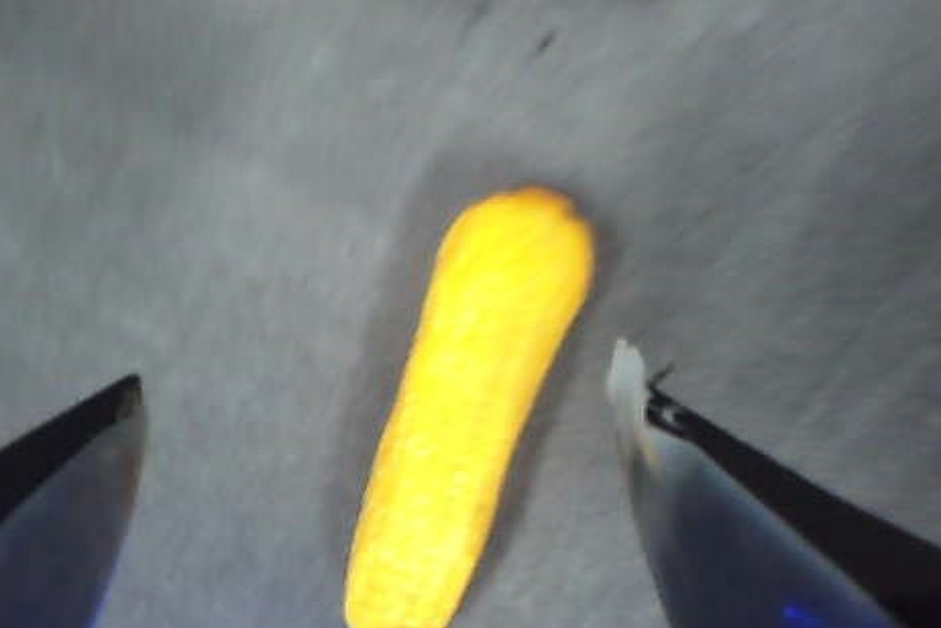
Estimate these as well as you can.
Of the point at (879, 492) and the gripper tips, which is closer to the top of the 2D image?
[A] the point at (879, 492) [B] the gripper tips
B
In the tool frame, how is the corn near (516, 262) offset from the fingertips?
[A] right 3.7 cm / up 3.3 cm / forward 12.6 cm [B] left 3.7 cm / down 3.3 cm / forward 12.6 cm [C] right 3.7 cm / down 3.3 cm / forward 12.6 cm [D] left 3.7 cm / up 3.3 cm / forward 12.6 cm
C
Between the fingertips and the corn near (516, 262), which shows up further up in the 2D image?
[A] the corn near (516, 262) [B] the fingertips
A
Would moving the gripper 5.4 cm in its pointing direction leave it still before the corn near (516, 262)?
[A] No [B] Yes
B
